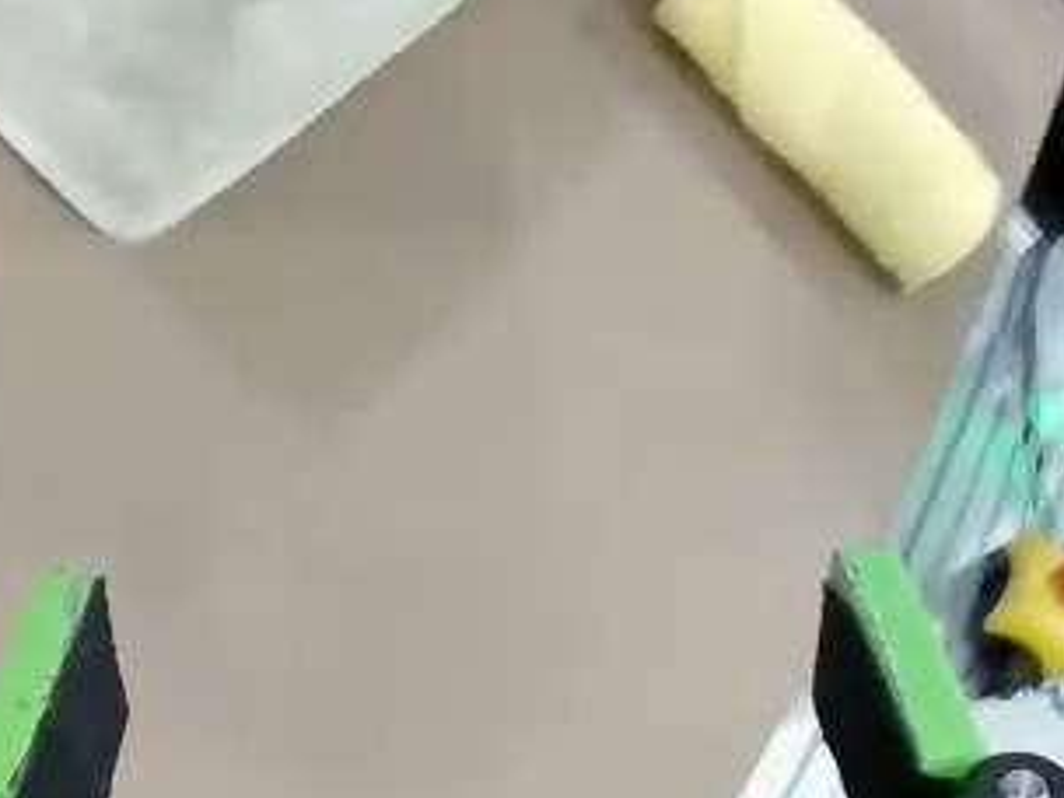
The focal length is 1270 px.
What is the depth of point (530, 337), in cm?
51.6
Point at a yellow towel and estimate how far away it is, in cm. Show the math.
Pixel: (813, 82)
Endpoints: (778, 157), (889, 49)
Size in pixels = √((889 − 778)² + (157 − 49)²) = 155 px
Real size ≈ 8.2 cm
Distance = focal length × real size ÷ size in pixels = 1270 × 8.2 ÷ 155 = 67.2 cm
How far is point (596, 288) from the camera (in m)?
0.551
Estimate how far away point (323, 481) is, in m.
0.435
